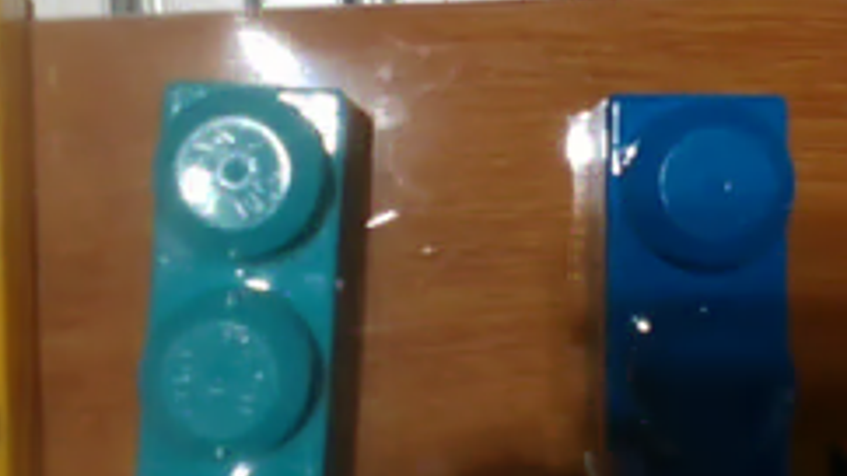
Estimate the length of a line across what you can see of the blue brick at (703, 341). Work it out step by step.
Real size ≈ 3.0 cm
Edges: (607, 341), (789, 341)
Apparent size = 789 - 607 = 182 px
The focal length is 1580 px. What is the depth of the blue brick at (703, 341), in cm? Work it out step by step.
Distance from the camera = focal length * real size / apparent size = 1580 * 3.0 / 182 = 26.0 cm
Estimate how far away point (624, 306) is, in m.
0.264
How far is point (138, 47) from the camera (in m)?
0.305
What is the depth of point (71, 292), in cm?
30.2
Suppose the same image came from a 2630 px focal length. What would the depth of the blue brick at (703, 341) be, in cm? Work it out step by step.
Distance from the camera = focal length * real size / apparent size = 2630 * 3.0 / 182 = 43.4 cm
